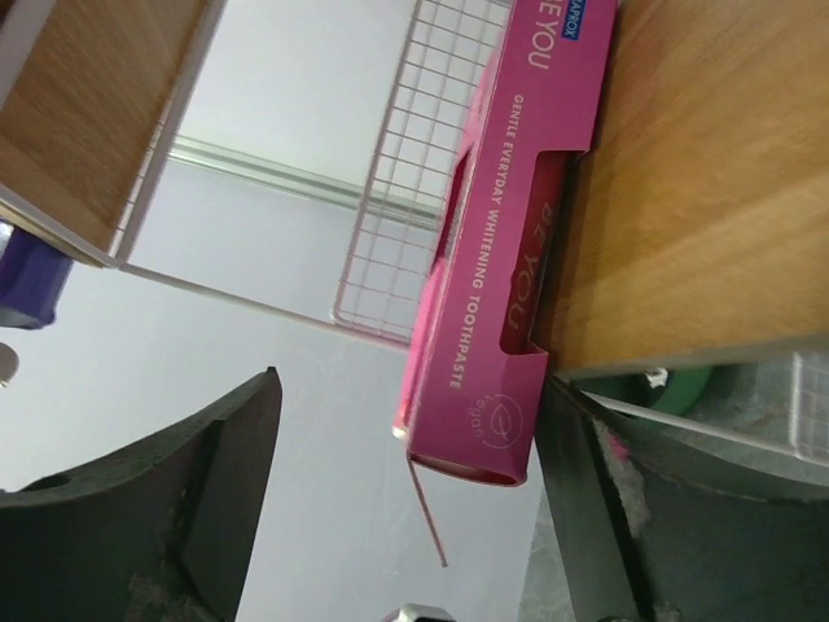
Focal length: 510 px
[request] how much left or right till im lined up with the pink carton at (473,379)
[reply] It's 1.8 cm right.
